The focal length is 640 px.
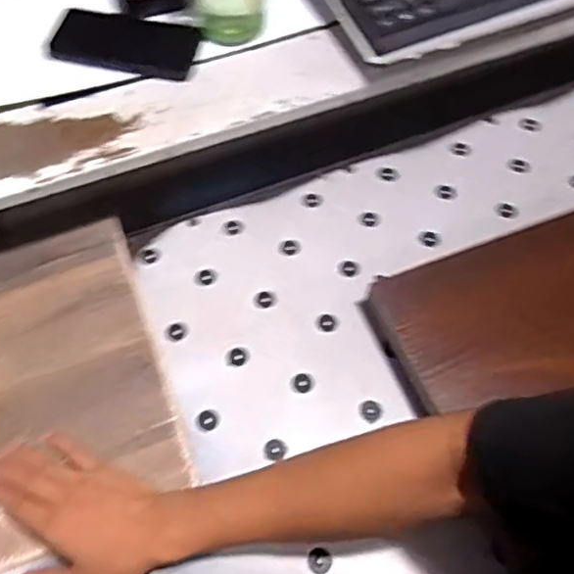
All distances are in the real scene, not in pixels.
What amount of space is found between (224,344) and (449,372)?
0.225 m

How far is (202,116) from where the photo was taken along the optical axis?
2.215ft

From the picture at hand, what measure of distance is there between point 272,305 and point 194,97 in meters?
0.241

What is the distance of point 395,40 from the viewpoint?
661mm

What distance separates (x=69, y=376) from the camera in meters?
0.654

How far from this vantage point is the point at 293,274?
0.714 m

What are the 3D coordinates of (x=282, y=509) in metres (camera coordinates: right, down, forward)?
(-0.004, 0.170, 0.509)

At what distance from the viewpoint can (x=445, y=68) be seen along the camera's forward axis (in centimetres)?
70.6

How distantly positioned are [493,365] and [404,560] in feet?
0.631

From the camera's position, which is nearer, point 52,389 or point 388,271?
point 52,389

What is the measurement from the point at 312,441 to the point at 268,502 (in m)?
0.120

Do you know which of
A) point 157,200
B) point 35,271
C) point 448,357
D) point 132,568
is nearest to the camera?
point 132,568

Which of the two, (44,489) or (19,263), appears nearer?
(44,489)

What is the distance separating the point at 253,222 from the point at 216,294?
100 mm

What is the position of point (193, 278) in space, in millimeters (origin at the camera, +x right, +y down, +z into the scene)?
(-105, -10, 708)

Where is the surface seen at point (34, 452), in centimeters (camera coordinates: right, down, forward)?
(-23.4, 15.2, 59.4)

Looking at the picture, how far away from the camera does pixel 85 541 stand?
1.789ft

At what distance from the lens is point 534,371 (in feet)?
2.055

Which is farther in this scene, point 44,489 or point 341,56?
point 341,56

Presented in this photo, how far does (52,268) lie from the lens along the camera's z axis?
70.7 cm

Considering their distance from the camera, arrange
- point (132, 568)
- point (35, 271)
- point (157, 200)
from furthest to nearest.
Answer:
point (157, 200)
point (35, 271)
point (132, 568)

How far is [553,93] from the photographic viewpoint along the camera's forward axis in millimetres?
823

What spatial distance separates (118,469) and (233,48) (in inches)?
18.41
